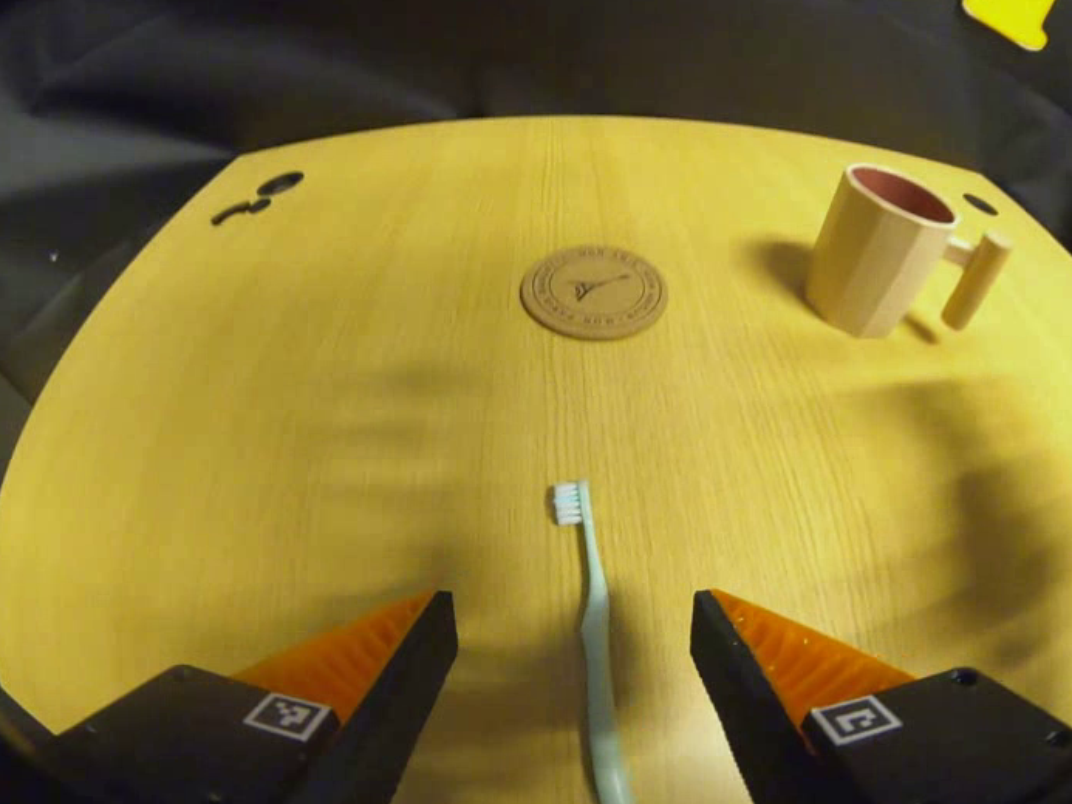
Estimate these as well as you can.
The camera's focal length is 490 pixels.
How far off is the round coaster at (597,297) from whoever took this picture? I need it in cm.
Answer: Approximately 31.4 centimetres.
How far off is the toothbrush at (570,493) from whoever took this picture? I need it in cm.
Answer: Approximately 21.8 centimetres.
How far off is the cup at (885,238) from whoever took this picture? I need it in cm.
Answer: Approximately 22.1 centimetres.
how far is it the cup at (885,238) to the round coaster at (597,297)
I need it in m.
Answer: Approximately 0.182 metres.
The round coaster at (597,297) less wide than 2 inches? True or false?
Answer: False.
